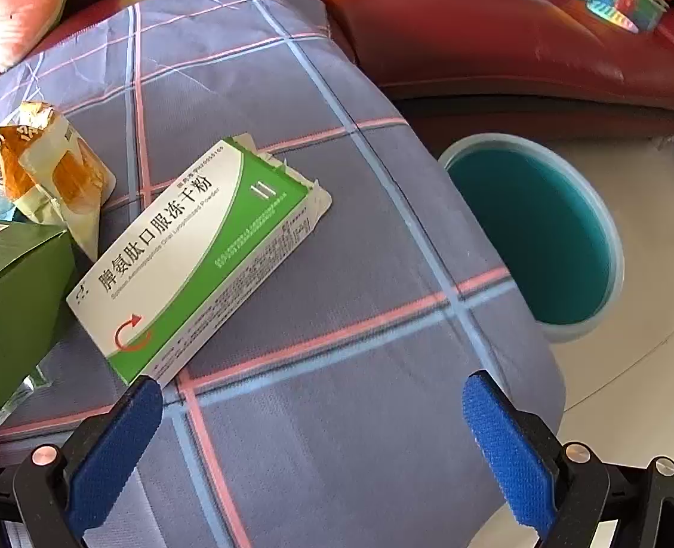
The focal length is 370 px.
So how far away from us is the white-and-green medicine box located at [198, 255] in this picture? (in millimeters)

Roughly 184 mm from the viewpoint.

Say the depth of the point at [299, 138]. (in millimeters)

That's 267 mm.

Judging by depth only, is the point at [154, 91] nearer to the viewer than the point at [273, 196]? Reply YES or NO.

NO

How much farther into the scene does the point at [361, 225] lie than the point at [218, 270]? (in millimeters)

53 mm farther.

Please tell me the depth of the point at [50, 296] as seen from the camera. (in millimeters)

Roughly 161 mm from the viewpoint.

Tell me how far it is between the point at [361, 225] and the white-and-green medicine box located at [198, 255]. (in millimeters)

Straight line: 104 mm.

